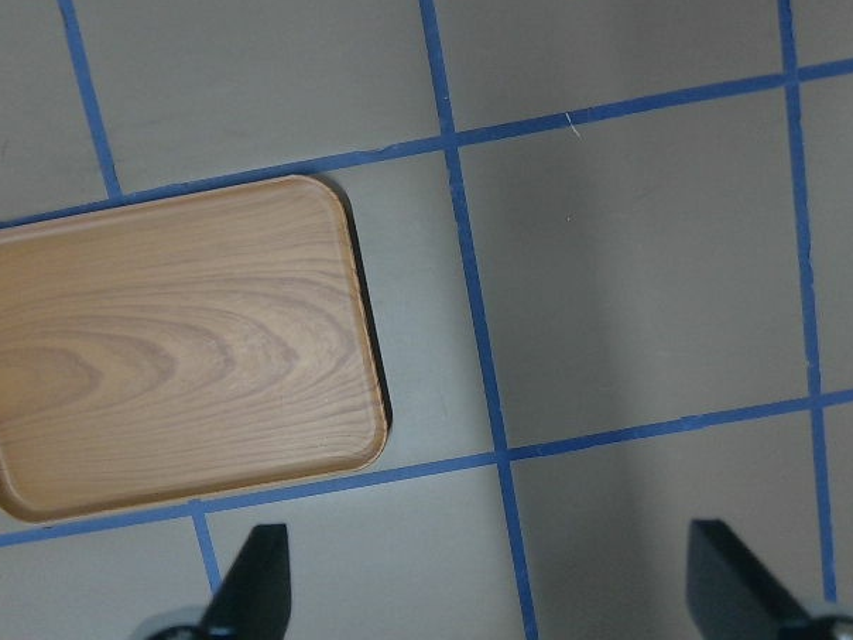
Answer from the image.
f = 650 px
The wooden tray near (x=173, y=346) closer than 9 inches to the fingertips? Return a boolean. false
